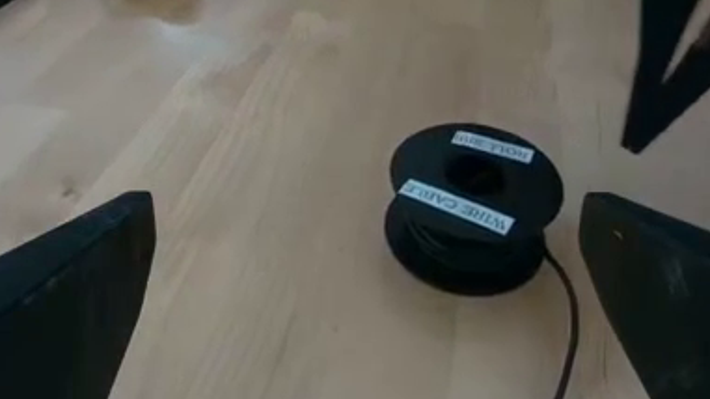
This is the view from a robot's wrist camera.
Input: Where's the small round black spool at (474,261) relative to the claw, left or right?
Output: Right.
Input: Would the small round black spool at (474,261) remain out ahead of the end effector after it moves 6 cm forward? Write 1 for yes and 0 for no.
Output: 1
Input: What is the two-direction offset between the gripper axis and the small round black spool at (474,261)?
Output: 5.0 cm right, 7.6 cm down.
